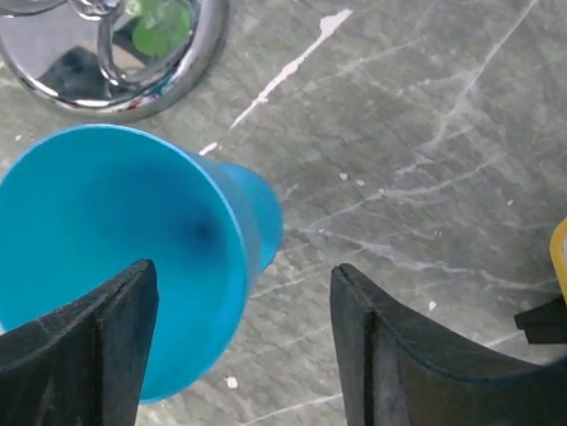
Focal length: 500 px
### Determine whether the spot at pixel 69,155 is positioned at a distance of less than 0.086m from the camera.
nope

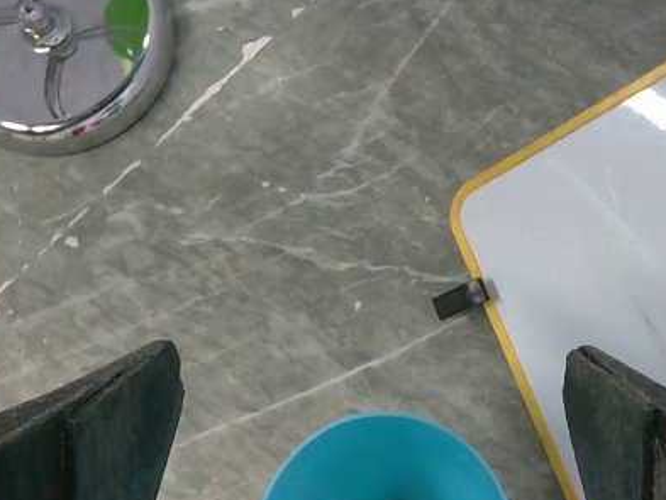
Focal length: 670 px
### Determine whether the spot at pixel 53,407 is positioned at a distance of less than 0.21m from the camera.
yep

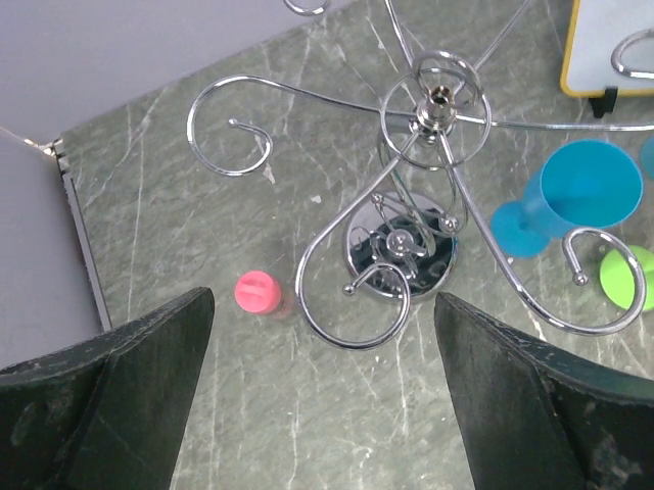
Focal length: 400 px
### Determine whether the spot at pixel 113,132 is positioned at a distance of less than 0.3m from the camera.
nope

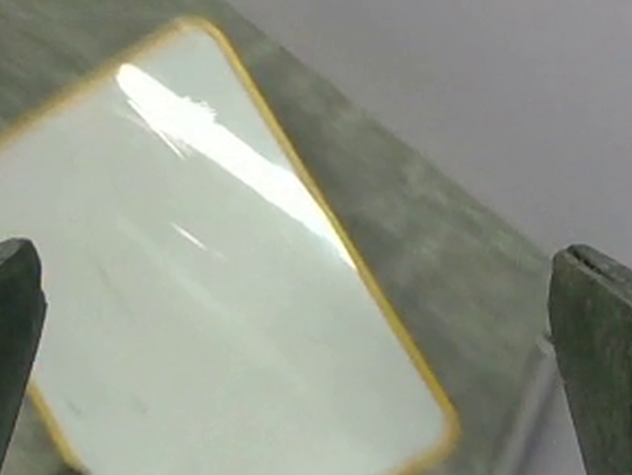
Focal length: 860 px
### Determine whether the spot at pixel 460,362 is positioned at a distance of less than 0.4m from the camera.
nope

